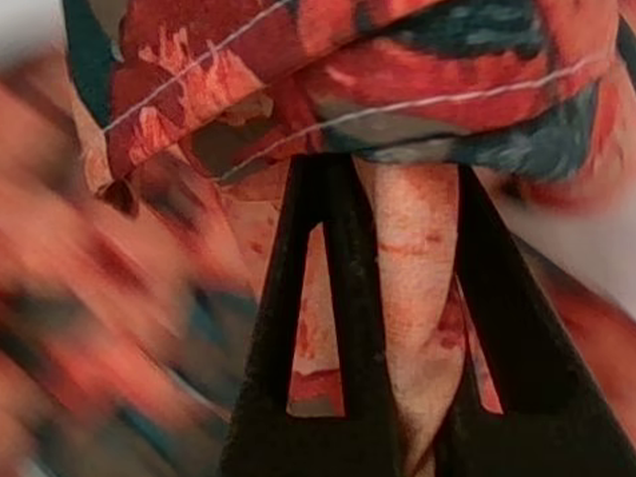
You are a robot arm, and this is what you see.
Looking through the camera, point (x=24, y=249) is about 43.0 cm away.
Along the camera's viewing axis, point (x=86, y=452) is 41.2 cm out.
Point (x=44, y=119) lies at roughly 44.2 cm from the camera.
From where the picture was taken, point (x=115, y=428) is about 41.0 cm away.
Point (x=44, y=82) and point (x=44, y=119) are 2.0 cm apart.
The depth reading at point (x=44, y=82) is 44.4 cm.
